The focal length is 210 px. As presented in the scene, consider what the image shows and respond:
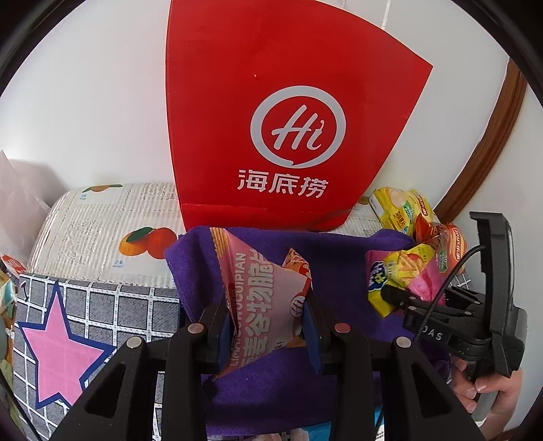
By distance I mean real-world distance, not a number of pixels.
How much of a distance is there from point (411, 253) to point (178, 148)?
0.864 feet

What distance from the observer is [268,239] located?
0.778ft

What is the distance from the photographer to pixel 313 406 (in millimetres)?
153

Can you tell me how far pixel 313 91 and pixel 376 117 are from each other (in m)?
0.067

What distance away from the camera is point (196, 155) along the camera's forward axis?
17.4 cm

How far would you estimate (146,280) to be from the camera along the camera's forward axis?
0.209 m

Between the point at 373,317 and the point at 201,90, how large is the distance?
30.2cm

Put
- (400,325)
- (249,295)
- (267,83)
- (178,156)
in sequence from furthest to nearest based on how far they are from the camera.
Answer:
(400,325) > (178,156) > (267,83) > (249,295)

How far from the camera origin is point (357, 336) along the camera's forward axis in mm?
69

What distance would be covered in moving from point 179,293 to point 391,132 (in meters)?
0.258

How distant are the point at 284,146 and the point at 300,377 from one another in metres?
0.224

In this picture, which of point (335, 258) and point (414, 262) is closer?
point (414, 262)

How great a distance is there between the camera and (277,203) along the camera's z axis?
0.236 meters

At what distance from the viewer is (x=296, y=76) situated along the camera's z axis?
120 mm

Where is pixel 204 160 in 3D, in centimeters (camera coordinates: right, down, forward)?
(-5.9, -7.0, 18.0)

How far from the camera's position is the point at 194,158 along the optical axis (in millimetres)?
176

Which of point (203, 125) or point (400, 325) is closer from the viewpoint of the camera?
point (203, 125)

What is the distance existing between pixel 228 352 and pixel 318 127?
0.175 metres

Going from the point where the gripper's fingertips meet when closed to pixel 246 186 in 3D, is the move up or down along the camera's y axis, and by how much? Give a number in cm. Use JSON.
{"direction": "up", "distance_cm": 8.6}

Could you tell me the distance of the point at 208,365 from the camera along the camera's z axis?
0.204 ft

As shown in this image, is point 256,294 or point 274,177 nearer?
point 256,294

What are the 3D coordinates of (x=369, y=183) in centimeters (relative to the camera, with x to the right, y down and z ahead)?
(12.3, -6.3, 22.4)

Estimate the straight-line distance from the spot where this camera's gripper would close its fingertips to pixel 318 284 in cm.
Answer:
13.1

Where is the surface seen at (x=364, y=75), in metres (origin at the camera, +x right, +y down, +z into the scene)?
(0.078, -0.129, 0.117)

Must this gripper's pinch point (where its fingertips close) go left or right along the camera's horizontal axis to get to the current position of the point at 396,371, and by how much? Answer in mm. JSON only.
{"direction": "right", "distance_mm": 45}

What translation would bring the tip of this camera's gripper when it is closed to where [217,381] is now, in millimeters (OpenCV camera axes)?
(-47, 103, 28)

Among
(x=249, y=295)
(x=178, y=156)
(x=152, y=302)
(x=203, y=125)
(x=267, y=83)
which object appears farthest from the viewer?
(x=152, y=302)
